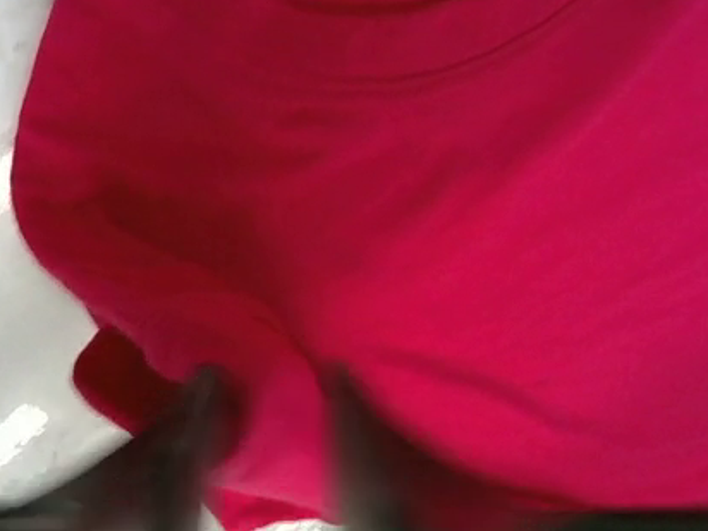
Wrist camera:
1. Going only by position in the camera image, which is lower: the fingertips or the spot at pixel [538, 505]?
The spot at pixel [538, 505]
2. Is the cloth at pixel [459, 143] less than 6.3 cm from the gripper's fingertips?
No
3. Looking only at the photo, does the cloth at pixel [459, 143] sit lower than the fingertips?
No
